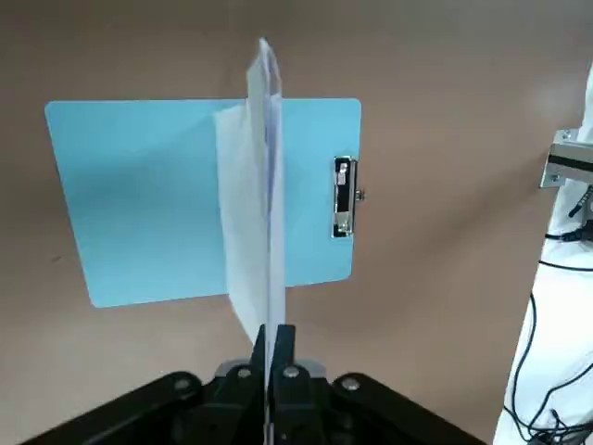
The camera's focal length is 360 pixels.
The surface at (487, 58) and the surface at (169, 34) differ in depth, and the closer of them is the surface at (169, 34).
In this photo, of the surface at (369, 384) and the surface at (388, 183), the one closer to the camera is the surface at (369, 384).
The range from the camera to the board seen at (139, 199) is 37.5 cm.
